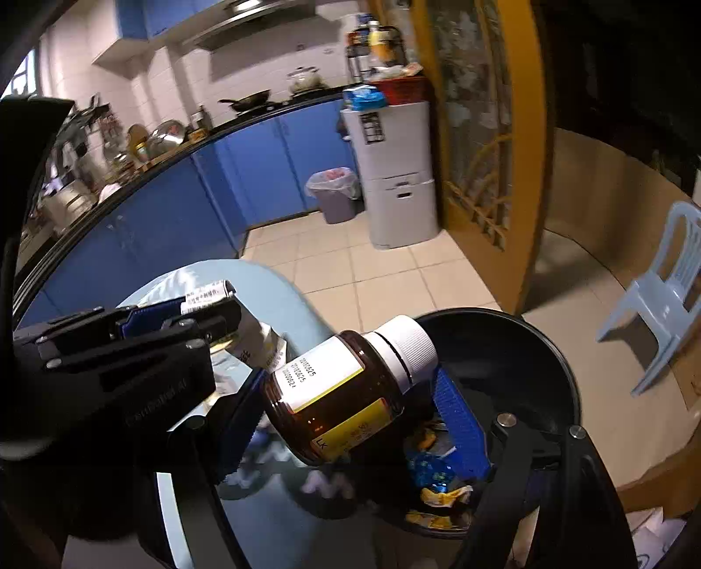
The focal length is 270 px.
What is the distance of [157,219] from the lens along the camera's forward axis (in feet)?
2.779

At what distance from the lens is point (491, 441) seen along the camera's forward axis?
0.207 ft

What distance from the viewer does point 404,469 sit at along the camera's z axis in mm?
319

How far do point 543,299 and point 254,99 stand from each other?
1.996 m

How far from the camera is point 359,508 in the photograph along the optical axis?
0.480 ft

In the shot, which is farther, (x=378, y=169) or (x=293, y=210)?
(x=293, y=210)

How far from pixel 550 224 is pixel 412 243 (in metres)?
0.825

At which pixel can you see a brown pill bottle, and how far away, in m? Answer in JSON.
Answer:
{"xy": [333, 394], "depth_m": 0.085}

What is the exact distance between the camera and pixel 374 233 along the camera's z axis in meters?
1.311

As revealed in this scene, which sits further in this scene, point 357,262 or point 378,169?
point 357,262

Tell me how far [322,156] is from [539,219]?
1.358 meters

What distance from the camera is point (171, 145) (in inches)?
48.78

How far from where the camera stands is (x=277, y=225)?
1800mm

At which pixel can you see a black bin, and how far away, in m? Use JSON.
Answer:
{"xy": [552, 350], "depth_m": 0.194}

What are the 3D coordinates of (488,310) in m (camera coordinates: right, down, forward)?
(0.139, 0.013, 0.245)

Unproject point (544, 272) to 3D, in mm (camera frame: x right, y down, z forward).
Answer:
(837, -110, 934)

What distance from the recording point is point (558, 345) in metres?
0.699

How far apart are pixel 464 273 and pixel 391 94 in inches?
31.66

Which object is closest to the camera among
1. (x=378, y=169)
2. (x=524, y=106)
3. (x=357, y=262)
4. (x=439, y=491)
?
(x=439, y=491)
